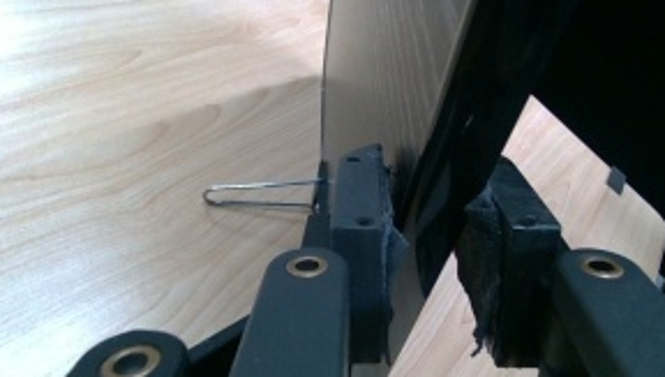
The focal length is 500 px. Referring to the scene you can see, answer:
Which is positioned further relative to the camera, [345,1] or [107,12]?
[107,12]

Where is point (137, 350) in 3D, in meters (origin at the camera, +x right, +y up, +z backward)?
(-0.023, -0.020, -0.063)

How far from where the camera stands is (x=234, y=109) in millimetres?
360

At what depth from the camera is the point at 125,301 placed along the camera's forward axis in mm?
251

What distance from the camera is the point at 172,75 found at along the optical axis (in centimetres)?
35.5

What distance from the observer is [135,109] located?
1.061ft

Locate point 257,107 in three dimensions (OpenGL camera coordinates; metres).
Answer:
(-0.054, 0.059, -0.371)

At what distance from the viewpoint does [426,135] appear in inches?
3.36

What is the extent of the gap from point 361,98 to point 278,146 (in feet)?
0.569

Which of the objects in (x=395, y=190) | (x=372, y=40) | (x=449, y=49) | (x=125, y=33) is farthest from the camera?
(x=125, y=33)

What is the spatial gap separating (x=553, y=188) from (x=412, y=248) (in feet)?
1.425

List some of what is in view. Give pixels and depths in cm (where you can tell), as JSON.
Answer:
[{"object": "table", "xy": [56, 137], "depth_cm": 28.9}, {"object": "thin wire clip", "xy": [264, 190]}]

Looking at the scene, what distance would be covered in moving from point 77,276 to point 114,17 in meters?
0.203

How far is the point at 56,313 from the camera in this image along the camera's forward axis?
23.6 cm

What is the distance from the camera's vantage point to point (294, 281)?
7.2 centimetres

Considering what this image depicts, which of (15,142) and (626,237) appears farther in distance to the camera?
(626,237)

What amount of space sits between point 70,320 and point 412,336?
0.185 m

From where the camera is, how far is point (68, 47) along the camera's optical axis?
1.086 ft
